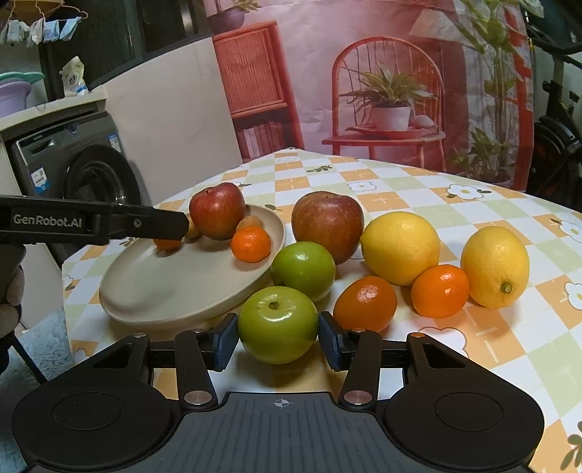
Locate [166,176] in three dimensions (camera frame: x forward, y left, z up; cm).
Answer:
(122.4, 55.5, 38.3)

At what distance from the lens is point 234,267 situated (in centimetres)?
25.5

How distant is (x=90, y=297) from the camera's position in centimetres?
26.9

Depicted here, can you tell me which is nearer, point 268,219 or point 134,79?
point 268,219

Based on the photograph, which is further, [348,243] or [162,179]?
[162,179]

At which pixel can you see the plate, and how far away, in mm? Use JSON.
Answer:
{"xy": [164, 291], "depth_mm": 247}

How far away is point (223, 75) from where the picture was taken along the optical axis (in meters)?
0.720

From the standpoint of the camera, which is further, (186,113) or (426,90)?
(186,113)

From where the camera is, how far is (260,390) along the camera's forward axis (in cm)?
15.1

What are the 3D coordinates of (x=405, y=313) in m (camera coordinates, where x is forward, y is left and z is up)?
(0.175, -0.090, -0.042)

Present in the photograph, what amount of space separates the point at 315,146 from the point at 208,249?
69.1cm

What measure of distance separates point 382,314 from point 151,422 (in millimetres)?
141

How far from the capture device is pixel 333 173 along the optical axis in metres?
0.443

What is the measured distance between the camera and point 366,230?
0.666 ft

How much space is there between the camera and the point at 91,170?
94.3cm

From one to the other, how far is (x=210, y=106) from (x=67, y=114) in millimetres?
657

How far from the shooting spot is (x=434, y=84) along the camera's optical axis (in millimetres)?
684

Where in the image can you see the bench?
(509,349)

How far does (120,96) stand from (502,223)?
1470 mm
